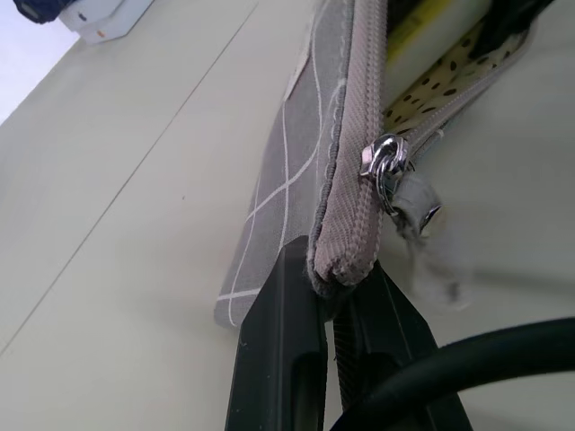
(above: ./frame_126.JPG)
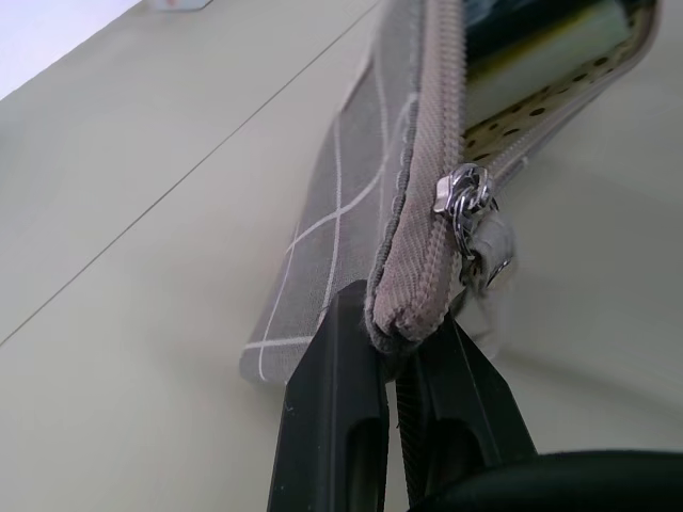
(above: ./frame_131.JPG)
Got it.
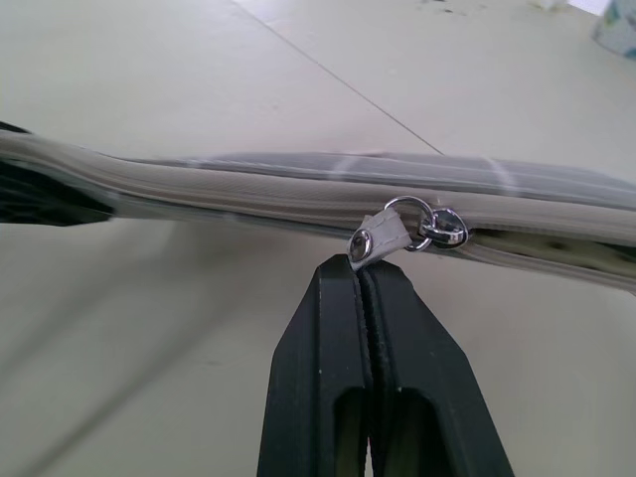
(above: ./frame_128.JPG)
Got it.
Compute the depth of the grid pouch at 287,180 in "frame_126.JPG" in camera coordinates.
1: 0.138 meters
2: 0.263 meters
1
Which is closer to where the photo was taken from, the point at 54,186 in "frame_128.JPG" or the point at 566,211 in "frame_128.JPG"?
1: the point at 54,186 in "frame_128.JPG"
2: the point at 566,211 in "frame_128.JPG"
2
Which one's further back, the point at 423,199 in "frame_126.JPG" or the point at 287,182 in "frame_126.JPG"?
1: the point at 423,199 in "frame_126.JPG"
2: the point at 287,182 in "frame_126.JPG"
2
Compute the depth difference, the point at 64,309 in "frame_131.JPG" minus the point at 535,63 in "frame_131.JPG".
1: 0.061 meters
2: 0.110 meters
2
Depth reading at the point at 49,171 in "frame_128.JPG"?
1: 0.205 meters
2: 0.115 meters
2
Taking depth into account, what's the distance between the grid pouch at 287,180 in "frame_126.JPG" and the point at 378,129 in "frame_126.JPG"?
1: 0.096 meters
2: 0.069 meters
2
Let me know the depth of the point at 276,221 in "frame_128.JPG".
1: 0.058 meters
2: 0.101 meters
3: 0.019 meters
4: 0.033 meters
2
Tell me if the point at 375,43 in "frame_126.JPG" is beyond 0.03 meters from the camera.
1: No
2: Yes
2
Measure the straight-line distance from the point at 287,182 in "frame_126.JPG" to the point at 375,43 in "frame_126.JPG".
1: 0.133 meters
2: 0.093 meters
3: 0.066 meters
3
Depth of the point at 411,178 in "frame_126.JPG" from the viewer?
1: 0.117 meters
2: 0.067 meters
2
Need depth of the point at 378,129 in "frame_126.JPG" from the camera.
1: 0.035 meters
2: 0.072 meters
2
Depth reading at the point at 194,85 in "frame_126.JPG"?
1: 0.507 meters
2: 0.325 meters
2
